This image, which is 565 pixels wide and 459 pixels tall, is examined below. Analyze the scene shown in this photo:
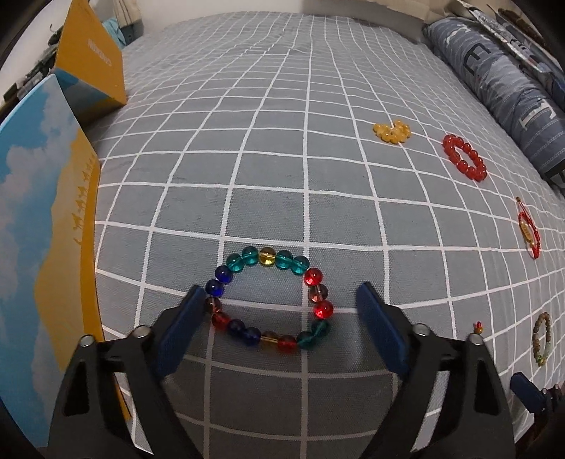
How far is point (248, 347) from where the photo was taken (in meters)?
0.099

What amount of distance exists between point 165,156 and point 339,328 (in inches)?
7.17

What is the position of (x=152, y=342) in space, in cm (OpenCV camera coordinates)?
(-4.7, 4.1, 6.2)

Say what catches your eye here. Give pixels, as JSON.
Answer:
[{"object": "box", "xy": [46, 212]}, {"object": "glass bracelet", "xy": [272, 300]}]

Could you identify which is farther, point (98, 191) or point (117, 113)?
point (117, 113)

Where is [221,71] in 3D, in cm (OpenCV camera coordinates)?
(-10.0, -27.2, 28.4)

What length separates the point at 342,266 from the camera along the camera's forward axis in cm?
11.9

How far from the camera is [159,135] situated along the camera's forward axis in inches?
6.97

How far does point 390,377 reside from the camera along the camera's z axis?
3.43 inches

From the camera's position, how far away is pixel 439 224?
0.134 m

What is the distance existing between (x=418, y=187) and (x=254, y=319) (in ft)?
0.521

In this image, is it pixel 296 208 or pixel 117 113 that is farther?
pixel 117 113

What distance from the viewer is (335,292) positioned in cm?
11.2

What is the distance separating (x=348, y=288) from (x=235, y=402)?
0.286ft

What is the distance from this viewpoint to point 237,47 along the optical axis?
0.391 m

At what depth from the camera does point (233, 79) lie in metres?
0.256

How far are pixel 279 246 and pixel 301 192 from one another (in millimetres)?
42

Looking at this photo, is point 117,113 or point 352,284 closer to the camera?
point 352,284
